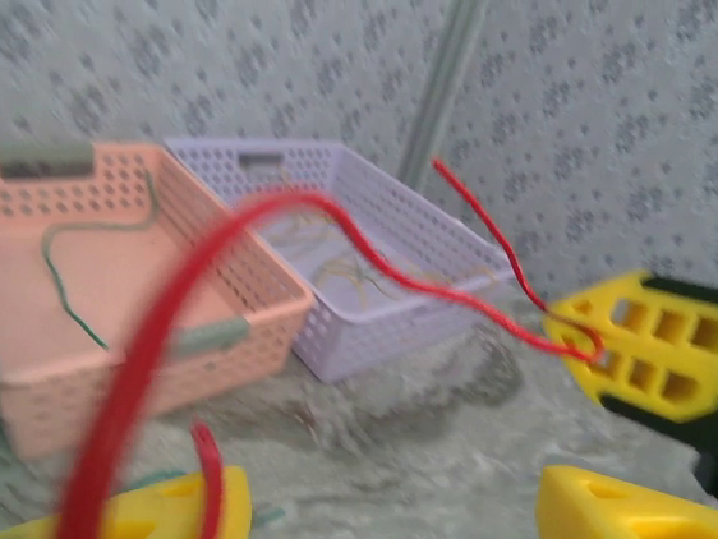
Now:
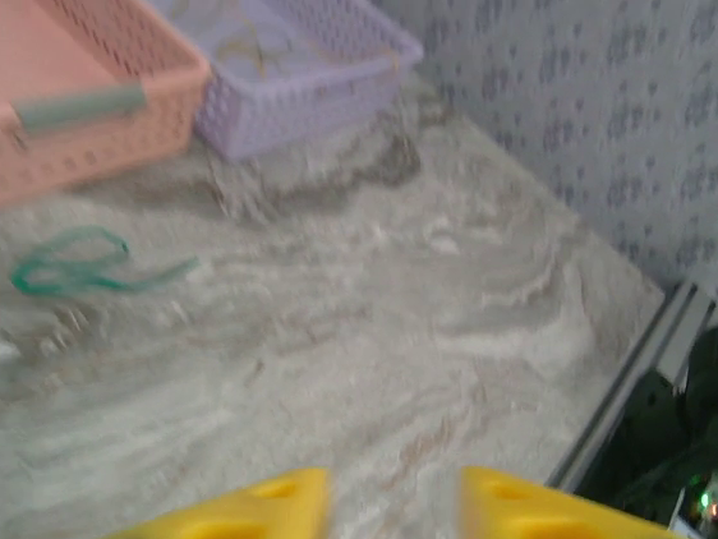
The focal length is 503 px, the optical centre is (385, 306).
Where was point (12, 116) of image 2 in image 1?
[119, 357]
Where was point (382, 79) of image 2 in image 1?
[480, 295]
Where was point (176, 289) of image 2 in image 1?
[255, 538]
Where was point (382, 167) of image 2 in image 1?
[481, 383]
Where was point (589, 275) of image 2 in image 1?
out of view
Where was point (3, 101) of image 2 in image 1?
[121, 327]
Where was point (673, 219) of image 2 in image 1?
out of view
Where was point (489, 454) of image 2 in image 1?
out of view
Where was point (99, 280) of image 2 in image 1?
hidden
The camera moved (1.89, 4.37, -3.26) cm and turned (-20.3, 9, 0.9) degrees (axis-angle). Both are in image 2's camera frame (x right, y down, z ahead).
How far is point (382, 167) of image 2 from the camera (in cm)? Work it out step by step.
In image 1: (481, 383)
Lens distortion: small
With the camera's turn undone = (481, 383) rotated by (20.3, -9, -0.9) degrees = (400, 202)
Disparity in y = 202 − 167 = 35 px
Pixels from centre = 202 − 306 = -104 px
Depth = (focal length × move down − pixels from centre × move ahead) / disparity = (503 × 4.37 − (-104) × (-3.26)) / 35 = (2198.11 − 339.04) / 35 = 1859.07 / 35 = 53.1 cm
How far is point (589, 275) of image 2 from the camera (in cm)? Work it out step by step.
In image 1: out of view, so can't triangulate
Depth ≈ 56.1 cm
